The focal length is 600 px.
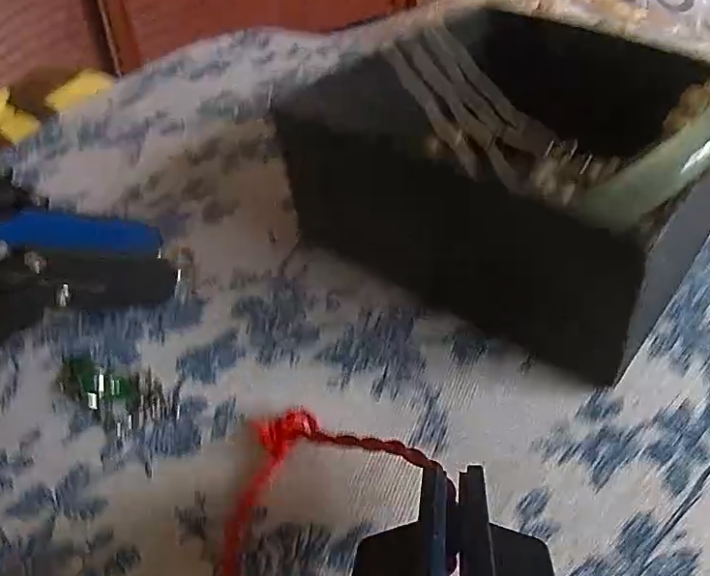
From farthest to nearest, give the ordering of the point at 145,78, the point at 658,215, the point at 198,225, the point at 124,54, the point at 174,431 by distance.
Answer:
the point at 124,54 > the point at 145,78 > the point at 198,225 > the point at 174,431 > the point at 658,215

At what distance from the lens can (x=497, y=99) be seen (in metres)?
0.218

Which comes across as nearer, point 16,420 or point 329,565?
point 329,565

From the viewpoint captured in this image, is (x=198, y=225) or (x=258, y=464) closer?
(x=258, y=464)

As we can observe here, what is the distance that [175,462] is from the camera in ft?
0.528

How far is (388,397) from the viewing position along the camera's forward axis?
0.166m

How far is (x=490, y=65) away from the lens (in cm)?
25.2

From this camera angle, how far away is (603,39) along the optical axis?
21.2 centimetres

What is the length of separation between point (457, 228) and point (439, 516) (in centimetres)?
8.3

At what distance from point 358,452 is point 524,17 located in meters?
0.193

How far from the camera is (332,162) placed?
7.10 inches

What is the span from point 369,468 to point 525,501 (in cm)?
4.1

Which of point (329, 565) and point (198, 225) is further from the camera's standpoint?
point (198, 225)

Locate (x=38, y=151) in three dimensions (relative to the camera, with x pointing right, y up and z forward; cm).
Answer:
(-21.1, 9.2, 34.6)

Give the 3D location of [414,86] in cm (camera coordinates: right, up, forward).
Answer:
(2.1, 7.7, 21.8)

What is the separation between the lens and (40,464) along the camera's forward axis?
0.167 metres

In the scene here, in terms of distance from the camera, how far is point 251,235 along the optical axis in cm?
23.2

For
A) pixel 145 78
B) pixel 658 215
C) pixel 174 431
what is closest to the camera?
pixel 658 215

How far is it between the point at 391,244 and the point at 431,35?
0.102 metres

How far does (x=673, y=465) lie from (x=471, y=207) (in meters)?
0.086

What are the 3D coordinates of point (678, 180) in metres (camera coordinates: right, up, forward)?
(0.072, 0.026, 0.120)

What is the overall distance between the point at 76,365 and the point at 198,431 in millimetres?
60

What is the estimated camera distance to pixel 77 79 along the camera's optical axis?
0.632 meters
